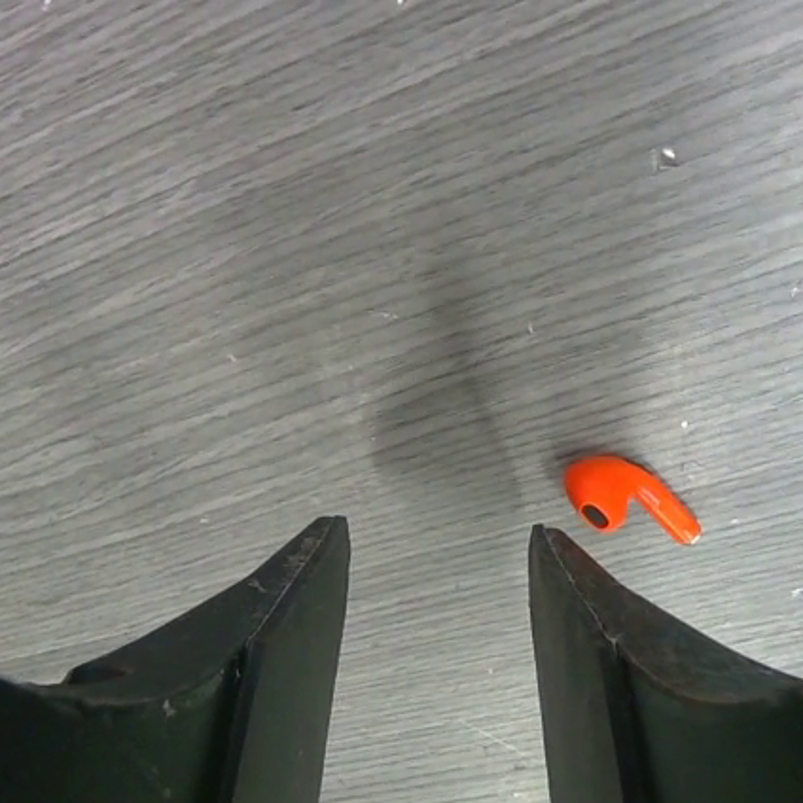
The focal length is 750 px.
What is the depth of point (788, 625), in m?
0.170
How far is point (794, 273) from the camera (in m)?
0.138
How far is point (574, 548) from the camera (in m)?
0.127
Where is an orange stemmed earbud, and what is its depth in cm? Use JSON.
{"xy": [603, 481], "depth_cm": 15.6}
